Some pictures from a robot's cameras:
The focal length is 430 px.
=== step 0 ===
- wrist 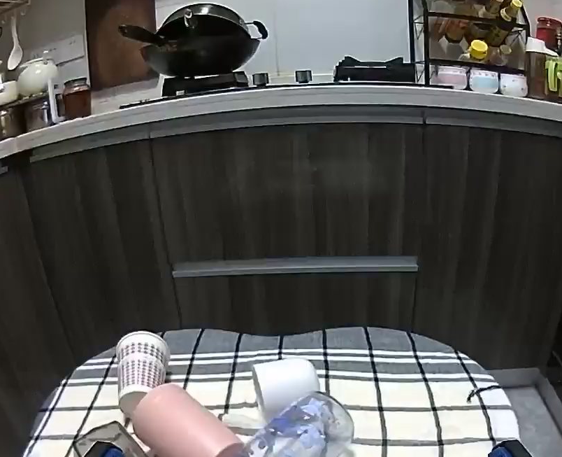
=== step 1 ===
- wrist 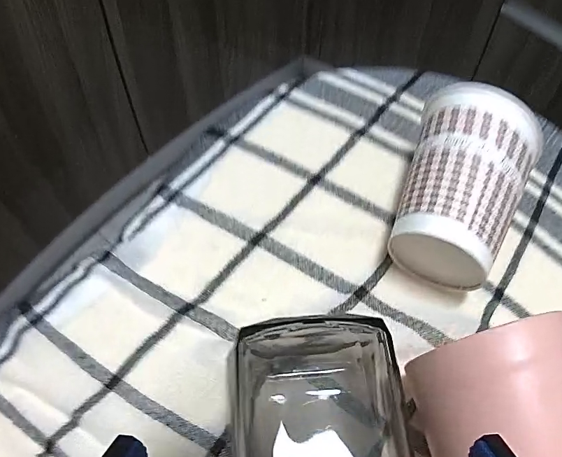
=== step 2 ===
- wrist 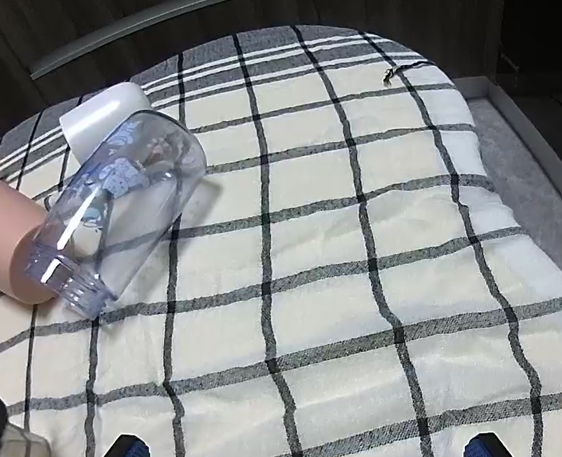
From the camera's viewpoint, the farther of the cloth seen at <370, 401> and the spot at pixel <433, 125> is the spot at pixel <433, 125>.
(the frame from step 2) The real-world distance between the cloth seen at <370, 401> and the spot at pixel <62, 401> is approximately 18.1 centimetres.
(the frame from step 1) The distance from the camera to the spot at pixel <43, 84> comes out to 52.4 centimetres.
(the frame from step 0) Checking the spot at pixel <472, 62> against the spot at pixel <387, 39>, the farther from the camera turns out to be the spot at pixel <387, 39>.
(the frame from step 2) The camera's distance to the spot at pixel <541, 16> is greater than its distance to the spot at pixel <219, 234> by 39.4 centimetres.
